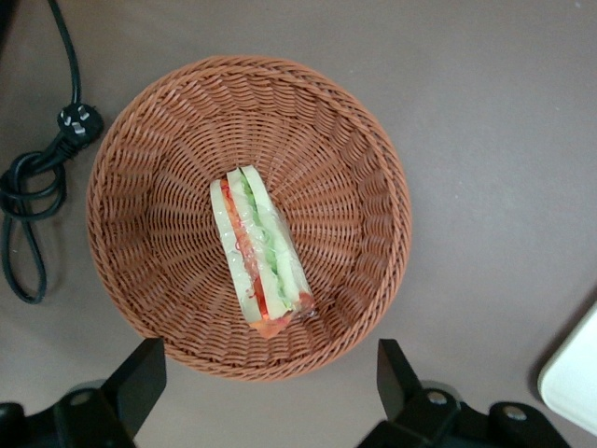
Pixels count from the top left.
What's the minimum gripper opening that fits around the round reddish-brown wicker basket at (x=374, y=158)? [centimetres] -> around 28.9 cm
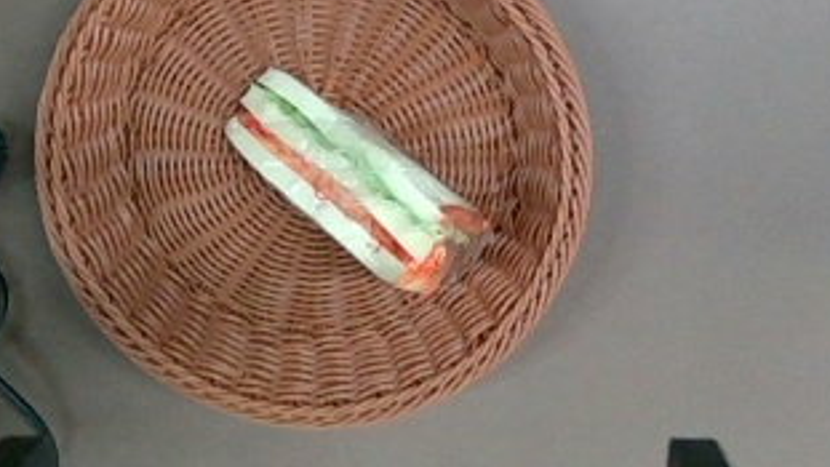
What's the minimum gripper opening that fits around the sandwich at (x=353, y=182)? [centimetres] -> around 5.2 cm
